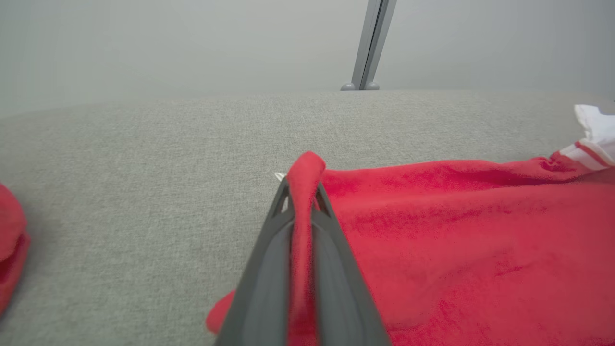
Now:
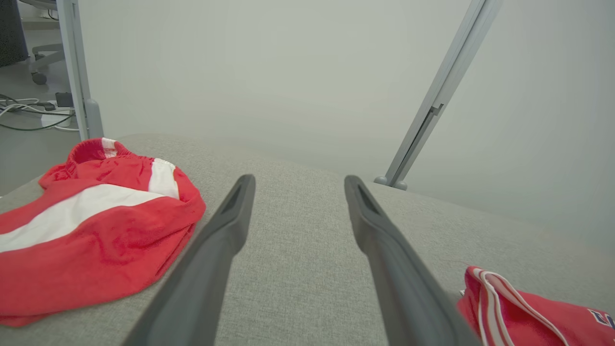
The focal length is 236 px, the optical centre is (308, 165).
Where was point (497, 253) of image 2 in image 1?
[513, 137]
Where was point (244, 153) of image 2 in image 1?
[135, 103]
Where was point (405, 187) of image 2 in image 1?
[378, 87]
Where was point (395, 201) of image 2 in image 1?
[368, 107]
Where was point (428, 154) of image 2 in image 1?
[396, 39]
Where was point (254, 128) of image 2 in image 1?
[169, 68]
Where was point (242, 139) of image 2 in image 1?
[161, 87]
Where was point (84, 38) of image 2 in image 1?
out of view
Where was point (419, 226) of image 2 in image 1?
[407, 131]
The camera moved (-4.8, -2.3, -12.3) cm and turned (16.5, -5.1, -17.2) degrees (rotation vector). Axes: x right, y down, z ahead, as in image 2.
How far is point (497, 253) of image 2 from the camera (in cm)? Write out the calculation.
Match in image 1: (513, 137)
Lens distortion: too large to triangulate
Depth by eye ≈ 34.8 cm
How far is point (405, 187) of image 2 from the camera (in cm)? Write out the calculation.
Match in image 1: (378, 87)
Lens distortion: small
Without the rotation = (378, 87) rotated by (-16.5, 5.1, 17.2) degrees = (408, 182)
Parallax in y = 182 − 187 = -5 px, too small to triangulate
Depth by eye ≈ 78.7 cm
